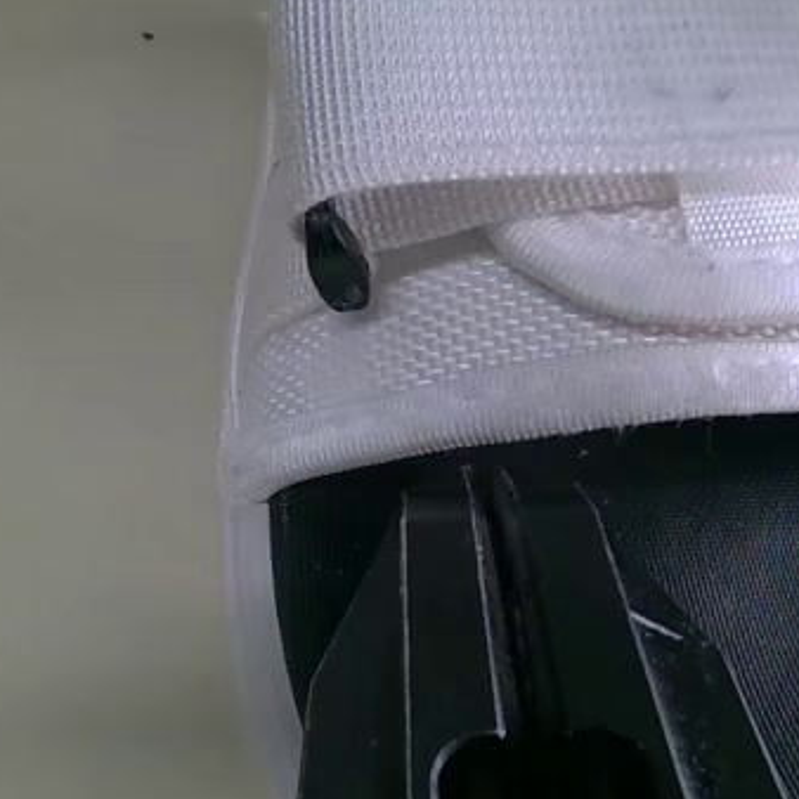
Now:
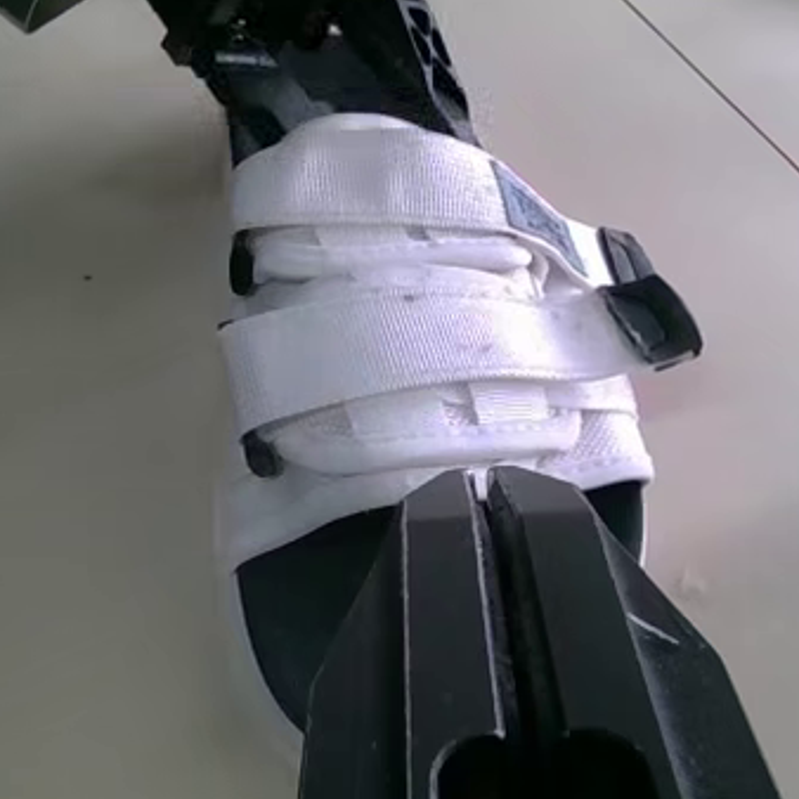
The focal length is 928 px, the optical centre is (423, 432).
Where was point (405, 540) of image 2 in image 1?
on the gripper
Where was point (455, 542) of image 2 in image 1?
on the gripper
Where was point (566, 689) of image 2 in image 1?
on the gripper
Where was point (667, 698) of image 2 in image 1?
on the gripper
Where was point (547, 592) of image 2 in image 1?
on the gripper
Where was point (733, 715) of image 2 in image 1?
on the gripper
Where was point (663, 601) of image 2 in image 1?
on the gripper
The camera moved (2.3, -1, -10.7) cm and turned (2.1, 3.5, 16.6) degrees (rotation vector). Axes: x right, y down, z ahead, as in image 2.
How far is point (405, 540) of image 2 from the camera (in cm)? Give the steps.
Match in image 1: it moves with the camera, so can't triangulate
Estimated depth ≈ 7.8 cm
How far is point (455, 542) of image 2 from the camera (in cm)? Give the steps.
Match in image 1: it moves with the camera, so can't triangulate
Estimated depth ≈ 7.7 cm
